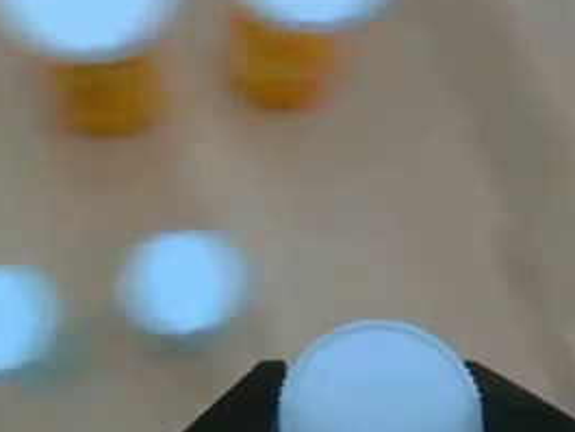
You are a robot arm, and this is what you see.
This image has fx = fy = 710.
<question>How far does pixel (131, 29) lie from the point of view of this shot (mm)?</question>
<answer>187</answer>
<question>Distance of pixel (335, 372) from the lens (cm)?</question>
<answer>8.7</answer>
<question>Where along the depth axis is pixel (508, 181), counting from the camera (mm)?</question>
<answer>318</answer>
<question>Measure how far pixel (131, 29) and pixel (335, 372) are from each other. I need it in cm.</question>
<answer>12.9</answer>
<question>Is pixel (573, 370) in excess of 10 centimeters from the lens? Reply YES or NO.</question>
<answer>YES</answer>
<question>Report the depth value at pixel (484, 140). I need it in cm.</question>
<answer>32.3</answer>
